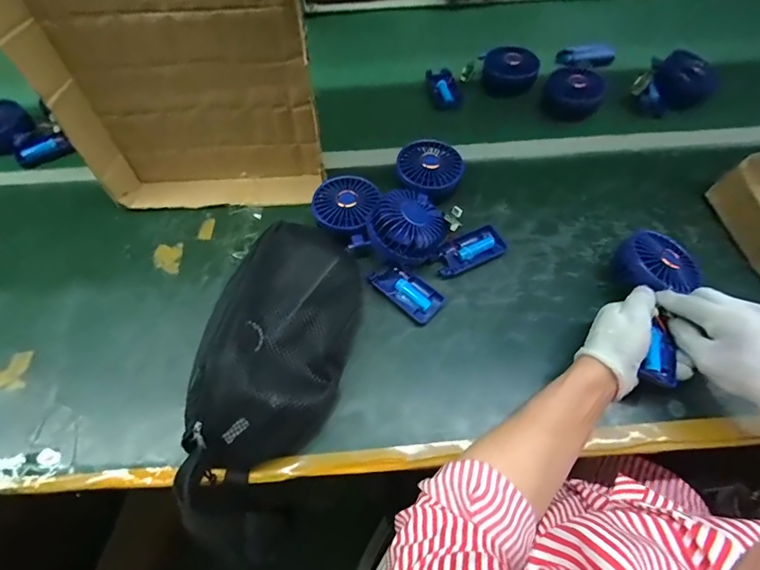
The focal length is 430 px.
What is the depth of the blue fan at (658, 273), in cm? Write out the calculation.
Opposite edges: (635, 231), (676, 385)
Real size: about 17.4 cm
Size in the image = sqrt((676 - 635)^2 + (385 - 231)^2) = 159 px
Distance = focal length * real size / size in the image = 430 * 17.4 / 159 = 47.1 cm
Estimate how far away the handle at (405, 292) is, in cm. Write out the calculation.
Opposite edges: (373, 272), (430, 319)
Real size: about 8.9 cm
Size in the image = sqrt((430 - 373)^2 + (319 - 272)^2) = 74 px
Distance = focal length * real size / size in the image = 430 * 8.9 / 74 = 51.7 cm
